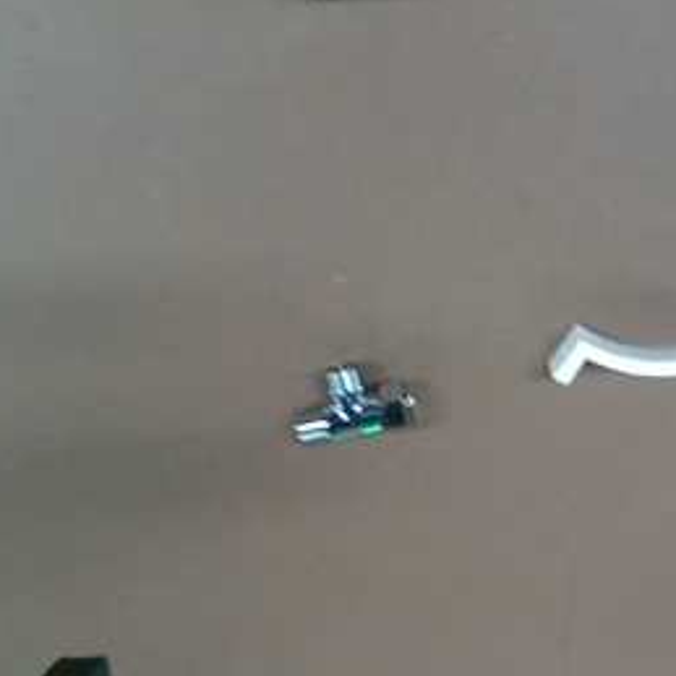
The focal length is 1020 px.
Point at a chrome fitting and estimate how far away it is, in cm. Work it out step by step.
Position in the image: (356, 413)
Opposite edges: (346, 363), (357, 433)
Size in the image = √((357 − 346)² + (433 − 363)²) = 71 px
Actual size ≈ 3.6 cm
Distance = focal length × actual size / size in the image = 1020 × 3.6 / 71 = 51.7 cm
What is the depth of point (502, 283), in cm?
50.7
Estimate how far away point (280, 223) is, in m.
0.499
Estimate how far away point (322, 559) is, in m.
0.532
